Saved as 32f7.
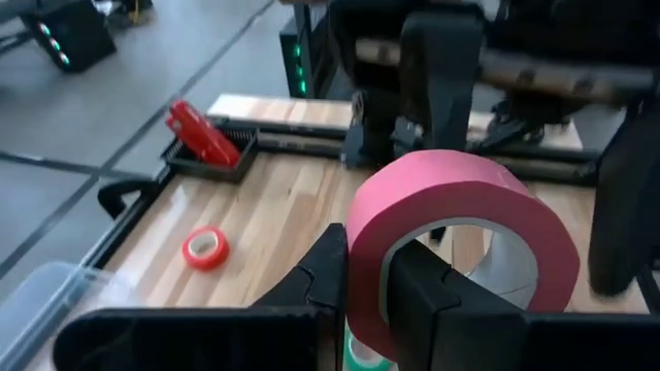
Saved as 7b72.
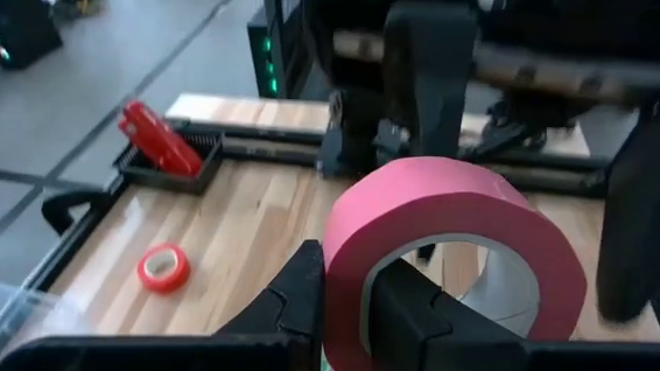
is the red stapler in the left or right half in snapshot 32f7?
left
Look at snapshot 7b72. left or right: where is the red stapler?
left
